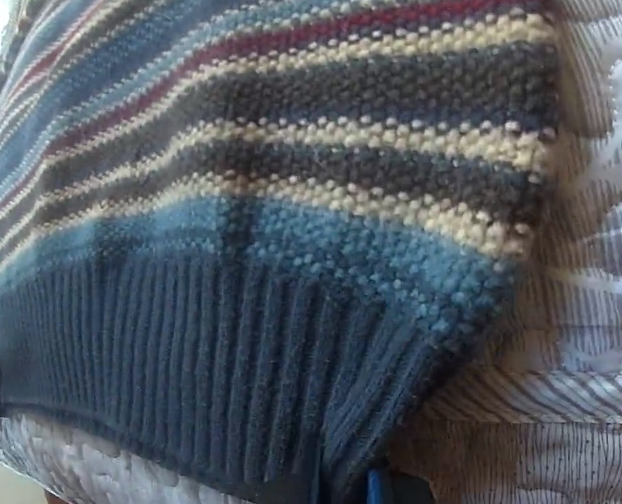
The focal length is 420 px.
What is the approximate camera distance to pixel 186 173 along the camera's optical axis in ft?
0.47

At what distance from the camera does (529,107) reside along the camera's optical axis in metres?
0.08

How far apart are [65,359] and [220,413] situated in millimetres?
117

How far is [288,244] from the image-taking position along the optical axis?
121 mm

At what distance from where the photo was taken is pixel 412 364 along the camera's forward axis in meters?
0.10

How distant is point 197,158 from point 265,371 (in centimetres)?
7.4

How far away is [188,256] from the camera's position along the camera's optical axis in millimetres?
141

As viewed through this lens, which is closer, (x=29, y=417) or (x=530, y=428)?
(x=530, y=428)

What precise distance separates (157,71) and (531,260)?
0.16 meters

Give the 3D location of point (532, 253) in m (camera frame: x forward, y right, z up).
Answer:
(0.092, 0.054, 0.002)

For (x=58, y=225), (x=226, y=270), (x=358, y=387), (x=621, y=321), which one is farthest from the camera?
(x=58, y=225)

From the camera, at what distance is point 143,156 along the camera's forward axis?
17.0 cm

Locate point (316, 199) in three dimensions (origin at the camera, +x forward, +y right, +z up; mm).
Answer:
(118, 1, 15)

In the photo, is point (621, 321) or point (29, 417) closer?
point (621, 321)

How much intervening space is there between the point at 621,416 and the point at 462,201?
6.9 cm

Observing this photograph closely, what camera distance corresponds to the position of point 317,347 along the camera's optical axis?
11.5cm

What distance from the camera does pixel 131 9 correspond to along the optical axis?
174 millimetres

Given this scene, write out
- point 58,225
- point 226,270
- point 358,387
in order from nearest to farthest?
point 358,387 < point 226,270 < point 58,225

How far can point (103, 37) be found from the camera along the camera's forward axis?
185mm

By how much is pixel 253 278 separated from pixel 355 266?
33 millimetres

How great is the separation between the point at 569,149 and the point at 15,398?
34.9 centimetres

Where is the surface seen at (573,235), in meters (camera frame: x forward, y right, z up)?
(0.087, 0.062, 0.007)

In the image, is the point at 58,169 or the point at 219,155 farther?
the point at 58,169
